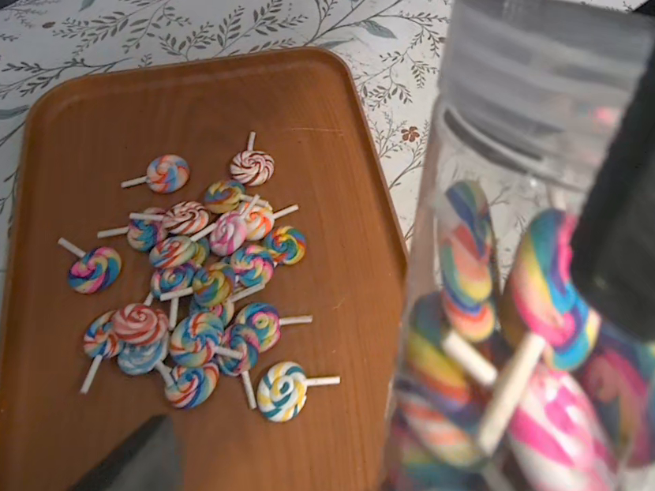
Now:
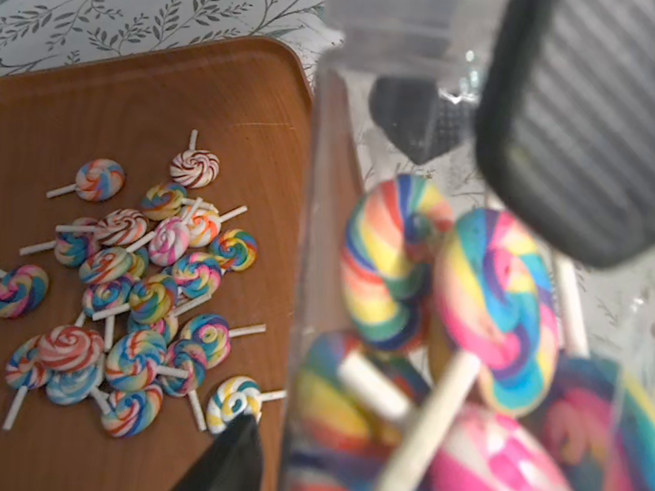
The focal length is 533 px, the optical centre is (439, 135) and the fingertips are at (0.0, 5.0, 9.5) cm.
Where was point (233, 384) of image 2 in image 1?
[282, 368]
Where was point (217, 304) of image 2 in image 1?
[269, 294]
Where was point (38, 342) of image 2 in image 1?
[112, 317]
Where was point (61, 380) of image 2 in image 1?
[131, 352]
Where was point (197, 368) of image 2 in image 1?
[251, 350]
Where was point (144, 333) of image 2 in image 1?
[204, 315]
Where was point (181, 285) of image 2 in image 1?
[238, 274]
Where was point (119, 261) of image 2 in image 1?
[184, 249]
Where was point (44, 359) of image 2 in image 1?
[118, 332]
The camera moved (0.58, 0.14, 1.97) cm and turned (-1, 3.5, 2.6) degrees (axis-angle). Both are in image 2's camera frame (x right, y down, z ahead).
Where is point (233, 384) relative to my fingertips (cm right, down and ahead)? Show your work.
Match in image 1: (282, 368)
Lens distortion: small
With the camera's turn undone = (282, 368) rotated by (1, -3.5, -2.6) degrees = (258, 369)
Parallax in x = 258 - 233 = 25 px
Pixels from centre = 258 - 439 = -181 px
Depth = (focal length * move right - pixels from centre * move ahead) / parallax = (533 * 0.58 - (-181) * 1.97) / 25 = (309.14 - (-356.57)) / 25 = 665.71 / 25 = 26.6 cm
Right of the camera ≈ -10.3 cm
Down from the camera ≈ 11.6 cm
Offset = (right, down, depth) - fingertips = (-10.3, 11.6, 26.6) - (0.0, 5.0, 9.5) = (-10.3, 6.6, 17.1) cm
Between the fingers? no
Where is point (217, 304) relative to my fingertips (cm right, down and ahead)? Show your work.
Match in image 1: (269, 294)
Lens distortion: small
With the camera's turn undone = (269, 294) rotated by (1, -3.5, -2.6) degrees = (241, 296)
Parallax in x = 241 - 217 = 24 px
Pixels from centre = 241 - 439 = -198 px
Depth = (focal length * move right - pixels from centre * move ahead) / parallax = (533 * 0.58 - (-198) * 1.97) / 24 = (309.14 - (-390.06)) / 24 = 699.2 / 24 = 29.1 cm
Right of the camera ≈ -12.2 cm
Down from the camera ≈ 8.7 cm
Offset = (right, down, depth) - fingertips = (-12.2, 8.7, 29.1) - (0.0, 5.0, 9.5) = (-12.2, 3.7, 19.6) cm
Between the fingers? no
